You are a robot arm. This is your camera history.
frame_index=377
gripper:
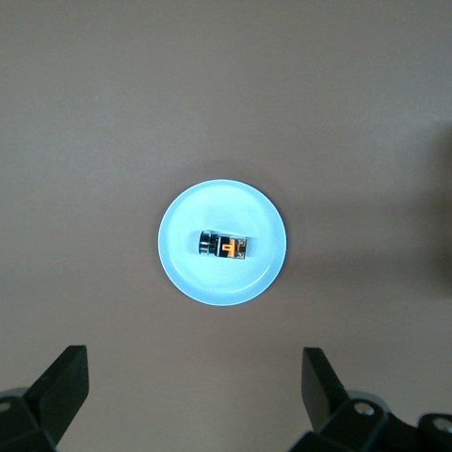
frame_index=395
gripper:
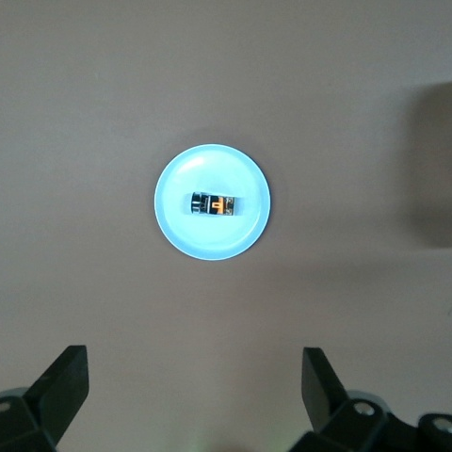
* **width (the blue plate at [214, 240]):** 0.19 m.
